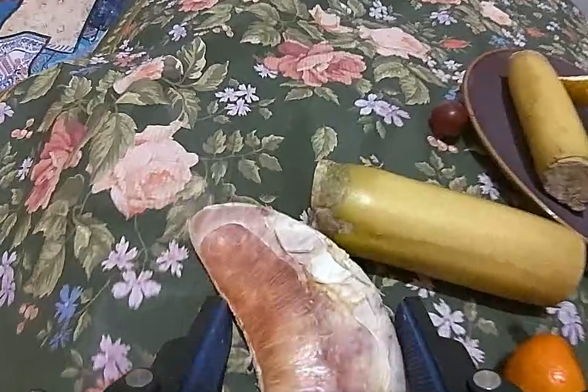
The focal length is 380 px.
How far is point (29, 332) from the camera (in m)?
0.110
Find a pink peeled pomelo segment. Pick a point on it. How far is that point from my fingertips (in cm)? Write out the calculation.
Where the fingertips would meet: pixel (315, 309), depth: about 13.1 cm
Pink peeled pomelo segment: pixel (309, 356), depth: about 9.8 cm
Ahead = object depth - fingertip depth = 9.8 - 13.1 = -3.3 cm
Right of the fingertips: about -0.2 cm
Down from the fingertips: about 0.5 cm
Straight-line distance = sqrt(ahead^2 + right^2 + down^2) = sqrt((-3.3)^2 + (-0.2)^2 + 0.5^2) = 3.3 cm
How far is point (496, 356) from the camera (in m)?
0.123
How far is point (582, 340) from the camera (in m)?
0.130
